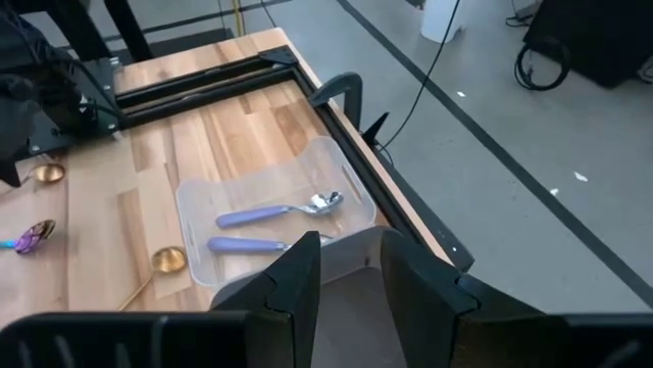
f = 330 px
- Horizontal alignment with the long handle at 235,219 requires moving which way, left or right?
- left
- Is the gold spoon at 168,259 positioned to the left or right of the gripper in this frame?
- left
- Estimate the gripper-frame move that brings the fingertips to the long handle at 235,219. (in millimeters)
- left by 126 mm, down by 136 mm and forward by 290 mm
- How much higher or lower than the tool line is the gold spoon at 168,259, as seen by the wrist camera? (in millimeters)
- down by 171 mm
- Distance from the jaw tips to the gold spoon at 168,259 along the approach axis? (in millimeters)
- 250 mm
